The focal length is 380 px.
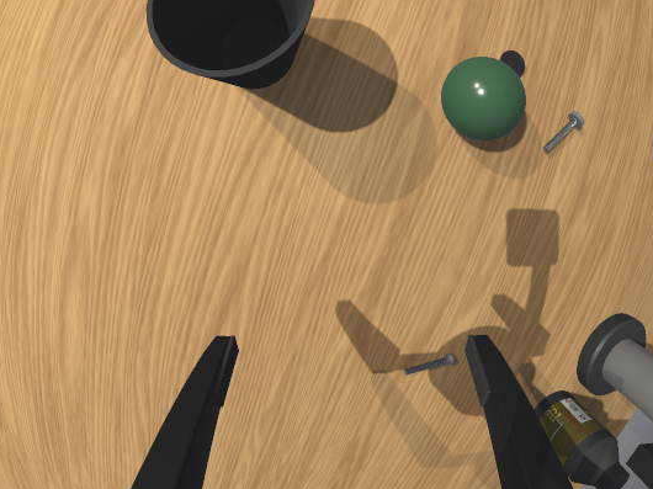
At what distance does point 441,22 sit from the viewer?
0.229 meters

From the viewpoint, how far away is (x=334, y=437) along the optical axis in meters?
0.305

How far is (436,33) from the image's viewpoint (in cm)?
23.1

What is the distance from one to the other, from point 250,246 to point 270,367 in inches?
3.88

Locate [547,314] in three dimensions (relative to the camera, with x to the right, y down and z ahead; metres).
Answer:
(0.195, 0.064, 0.289)

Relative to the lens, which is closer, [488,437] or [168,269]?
[168,269]

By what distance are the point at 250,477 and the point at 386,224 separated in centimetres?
27.3

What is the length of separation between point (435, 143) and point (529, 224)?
0.103 metres

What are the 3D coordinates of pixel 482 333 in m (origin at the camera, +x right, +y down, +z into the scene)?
(0.129, 0.075, 0.288)

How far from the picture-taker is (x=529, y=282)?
280 mm

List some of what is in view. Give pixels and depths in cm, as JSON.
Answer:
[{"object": "bottle", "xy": [582, 444], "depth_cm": 24.0}, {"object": "ball", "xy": [483, 99], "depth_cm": 19.3}, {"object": "cup", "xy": [232, 9], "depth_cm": 20.0}, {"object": "bolt", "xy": [566, 129], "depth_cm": 24.1}, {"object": "coin", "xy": [514, 62], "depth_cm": 23.5}]

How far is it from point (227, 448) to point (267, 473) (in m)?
0.048

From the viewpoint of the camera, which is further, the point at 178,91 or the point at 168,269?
the point at 168,269

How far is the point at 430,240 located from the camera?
0.267 m

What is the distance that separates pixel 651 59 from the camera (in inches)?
9.29

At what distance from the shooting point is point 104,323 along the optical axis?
0.887 ft

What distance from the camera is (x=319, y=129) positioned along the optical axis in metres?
0.245
